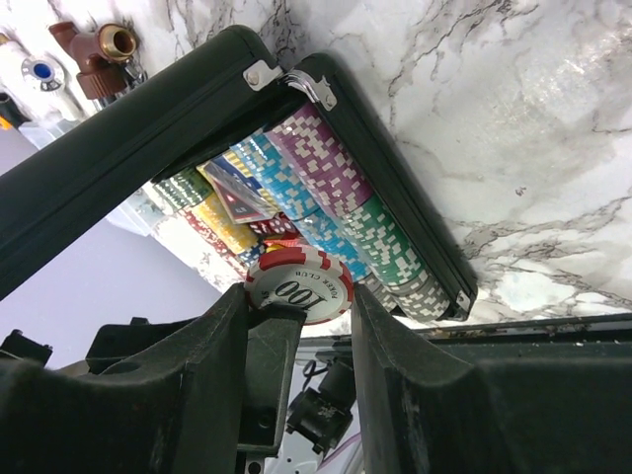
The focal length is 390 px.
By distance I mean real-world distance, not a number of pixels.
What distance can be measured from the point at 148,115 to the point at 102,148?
0.072 feet

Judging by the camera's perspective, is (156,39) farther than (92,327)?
No

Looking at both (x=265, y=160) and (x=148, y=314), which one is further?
(x=148, y=314)

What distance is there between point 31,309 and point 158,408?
85.7 cm

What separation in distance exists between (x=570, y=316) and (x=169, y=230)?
0.603m

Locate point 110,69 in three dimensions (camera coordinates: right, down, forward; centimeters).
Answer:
(-18.5, -15.0, 34.0)

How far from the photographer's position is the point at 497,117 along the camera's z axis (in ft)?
0.619

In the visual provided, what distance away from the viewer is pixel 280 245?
0.377 metres

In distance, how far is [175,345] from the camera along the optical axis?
3.39 inches

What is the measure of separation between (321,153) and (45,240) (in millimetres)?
140

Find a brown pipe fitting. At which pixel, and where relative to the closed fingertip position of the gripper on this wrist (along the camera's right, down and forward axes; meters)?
(99, 49), offset (-0.164, -0.166, 0.148)

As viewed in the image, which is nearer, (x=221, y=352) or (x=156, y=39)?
(x=221, y=352)

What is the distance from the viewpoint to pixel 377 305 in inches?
4.46

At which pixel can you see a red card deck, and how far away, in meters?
(237, 202), 0.337 meters

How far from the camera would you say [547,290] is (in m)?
0.260

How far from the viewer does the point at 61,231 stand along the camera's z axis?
129 millimetres

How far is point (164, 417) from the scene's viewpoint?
0.183 ft

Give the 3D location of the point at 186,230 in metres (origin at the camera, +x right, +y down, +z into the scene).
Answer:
(-0.213, -0.014, 0.622)

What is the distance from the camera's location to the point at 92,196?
0.441ft
